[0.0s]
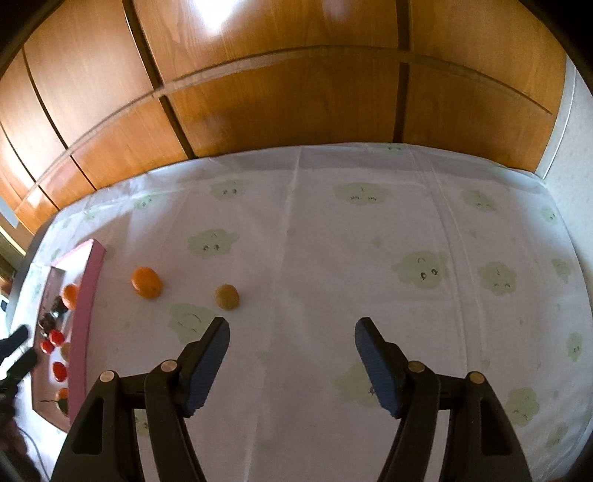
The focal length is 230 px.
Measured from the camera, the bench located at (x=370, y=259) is twenty-one centimetres away.
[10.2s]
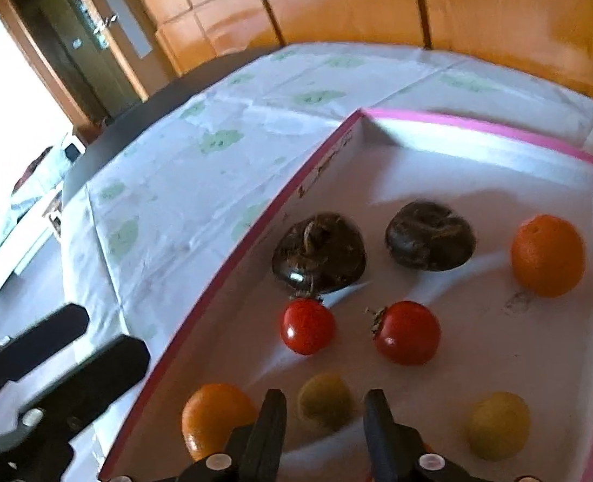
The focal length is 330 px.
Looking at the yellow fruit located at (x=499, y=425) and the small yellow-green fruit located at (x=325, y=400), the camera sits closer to the yellow fruit.
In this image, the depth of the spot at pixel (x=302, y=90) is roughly thirty-eight centimetres.
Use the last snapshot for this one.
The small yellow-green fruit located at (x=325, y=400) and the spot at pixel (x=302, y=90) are thirty-six centimetres apart.
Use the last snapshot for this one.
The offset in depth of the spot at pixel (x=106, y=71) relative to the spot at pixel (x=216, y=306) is two hundred seventy-nine centimetres.
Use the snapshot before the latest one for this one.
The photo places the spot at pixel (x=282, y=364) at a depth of seventeen centimetres.
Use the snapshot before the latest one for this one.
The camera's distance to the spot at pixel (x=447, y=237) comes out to twenty-one centimetres.
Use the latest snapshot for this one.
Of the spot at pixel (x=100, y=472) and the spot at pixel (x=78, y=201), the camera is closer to the spot at pixel (x=100, y=472).
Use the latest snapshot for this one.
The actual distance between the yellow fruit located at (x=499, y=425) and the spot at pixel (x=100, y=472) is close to eighteen centimetres.
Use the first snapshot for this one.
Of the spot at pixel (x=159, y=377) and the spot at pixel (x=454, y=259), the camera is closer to the spot at pixel (x=159, y=377).
